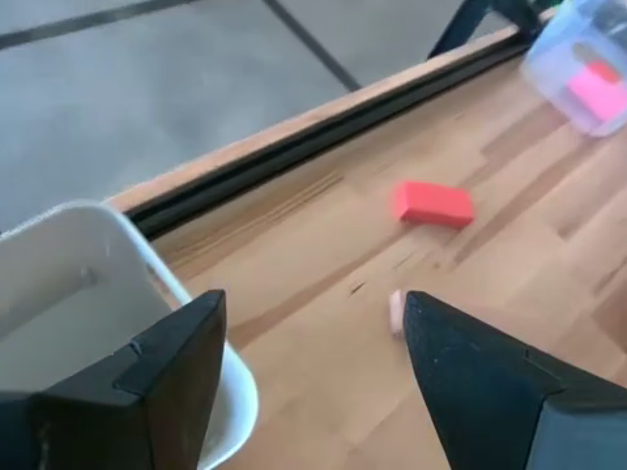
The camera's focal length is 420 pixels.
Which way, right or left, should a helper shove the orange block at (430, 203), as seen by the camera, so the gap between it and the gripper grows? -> Right
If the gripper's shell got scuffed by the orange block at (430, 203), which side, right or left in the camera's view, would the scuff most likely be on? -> Right
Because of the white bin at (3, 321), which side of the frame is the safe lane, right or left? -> Right
